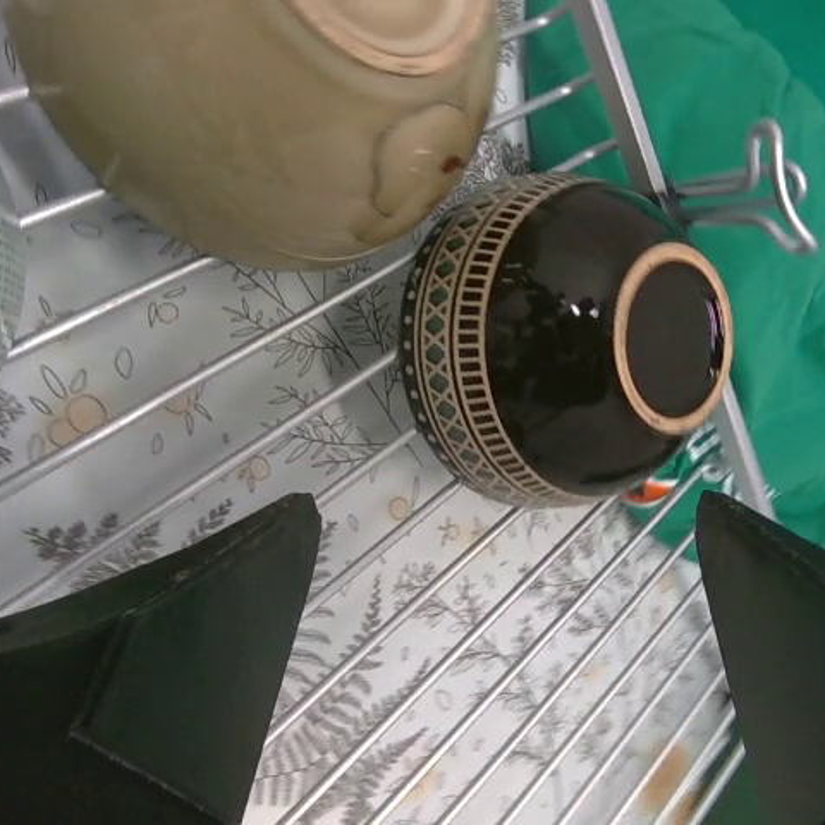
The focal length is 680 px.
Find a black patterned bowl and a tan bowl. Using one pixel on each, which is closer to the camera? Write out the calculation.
Black patterned bowl: pixel (566, 325), depth ≈ 17.7 cm
Tan bowl: pixel (282, 133), depth ≈ 13.1 cm
Compare the depths: 13.1 < 17.7
Answer: tan bowl
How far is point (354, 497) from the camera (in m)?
0.24
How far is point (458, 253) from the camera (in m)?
0.19
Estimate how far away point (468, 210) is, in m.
0.20
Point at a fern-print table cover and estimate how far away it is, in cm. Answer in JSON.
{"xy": [61, 391], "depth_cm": 18.6}
